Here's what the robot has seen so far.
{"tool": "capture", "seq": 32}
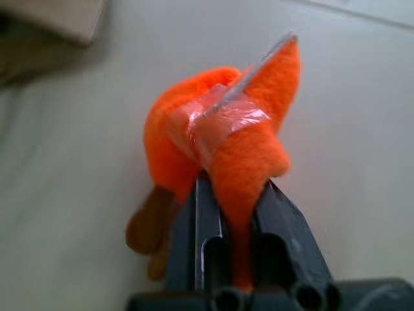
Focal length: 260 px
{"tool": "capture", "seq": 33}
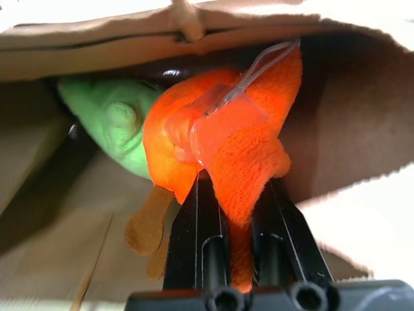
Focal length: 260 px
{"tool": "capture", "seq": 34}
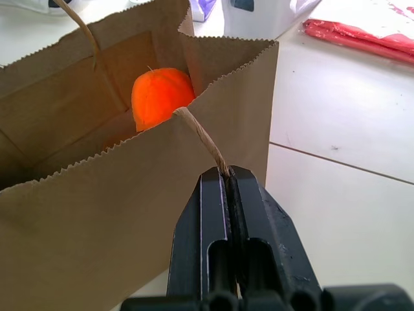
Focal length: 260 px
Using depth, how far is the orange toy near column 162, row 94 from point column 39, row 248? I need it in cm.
Around 13 centimeters.

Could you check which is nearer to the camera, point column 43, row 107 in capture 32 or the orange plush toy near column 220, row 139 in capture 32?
The orange plush toy near column 220, row 139 in capture 32.

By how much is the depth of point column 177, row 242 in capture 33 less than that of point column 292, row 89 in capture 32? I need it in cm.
3 centimeters.

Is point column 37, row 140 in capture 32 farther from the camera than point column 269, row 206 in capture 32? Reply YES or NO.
YES.

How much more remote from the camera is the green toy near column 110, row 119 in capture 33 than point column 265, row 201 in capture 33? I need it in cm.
Around 10 centimeters.

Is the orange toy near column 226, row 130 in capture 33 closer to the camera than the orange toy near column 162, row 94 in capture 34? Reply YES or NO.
YES.

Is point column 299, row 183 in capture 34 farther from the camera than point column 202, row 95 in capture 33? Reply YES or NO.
YES.

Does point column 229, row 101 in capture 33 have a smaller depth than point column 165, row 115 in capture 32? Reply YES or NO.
YES.

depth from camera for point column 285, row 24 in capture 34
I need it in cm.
Around 38 centimeters.

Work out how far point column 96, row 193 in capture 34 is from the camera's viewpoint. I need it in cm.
Around 10 centimeters.

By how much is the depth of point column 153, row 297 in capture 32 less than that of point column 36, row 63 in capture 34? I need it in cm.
14 centimeters.

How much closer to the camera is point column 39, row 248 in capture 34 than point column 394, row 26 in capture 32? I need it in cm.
9 centimeters.

